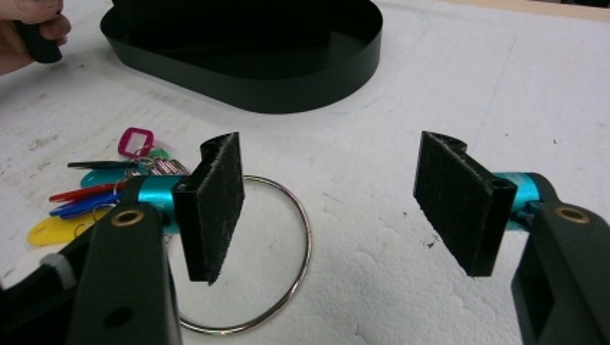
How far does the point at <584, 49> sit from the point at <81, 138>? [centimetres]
The point at <81, 138> and the point at <584, 49> sit about 39.7 centimeters from each other.
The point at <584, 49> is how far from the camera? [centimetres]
Measured from the camera, the point at <584, 49> is 24.1 centimeters away.
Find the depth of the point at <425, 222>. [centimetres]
The distance from the camera to the point at <425, 222> is 16.0 centimeters.
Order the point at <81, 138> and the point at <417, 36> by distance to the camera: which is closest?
The nearer to the camera, of the point at <81, 138> and the point at <417, 36>, is the point at <81, 138>.
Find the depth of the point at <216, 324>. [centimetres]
The distance between the camera and the point at <216, 324> comes out to 13.9 centimeters.
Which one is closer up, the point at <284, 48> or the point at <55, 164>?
Comparing the point at <284, 48> with the point at <55, 164>, the nearer to the camera is the point at <55, 164>.
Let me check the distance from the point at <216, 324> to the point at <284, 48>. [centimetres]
The point at <216, 324> and the point at <284, 48> sit about 24.1 centimeters from each other.
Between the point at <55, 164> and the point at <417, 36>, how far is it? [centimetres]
The point at <55, 164> lies at a distance from the point at <417, 36> of about 31.2 centimeters.
